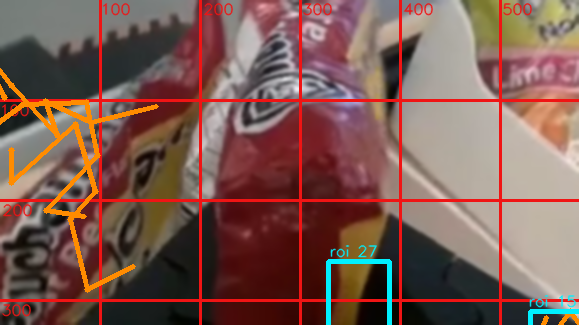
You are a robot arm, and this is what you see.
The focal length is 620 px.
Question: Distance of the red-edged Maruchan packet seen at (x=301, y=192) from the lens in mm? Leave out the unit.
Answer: 68

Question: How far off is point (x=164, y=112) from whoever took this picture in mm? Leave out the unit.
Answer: 128

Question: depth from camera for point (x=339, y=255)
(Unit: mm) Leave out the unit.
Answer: 71

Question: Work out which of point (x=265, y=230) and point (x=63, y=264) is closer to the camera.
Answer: point (x=265, y=230)

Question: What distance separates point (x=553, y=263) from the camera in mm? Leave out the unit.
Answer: 268

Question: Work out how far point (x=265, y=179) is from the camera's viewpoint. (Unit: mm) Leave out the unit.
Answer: 68

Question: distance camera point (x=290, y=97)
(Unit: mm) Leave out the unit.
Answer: 77

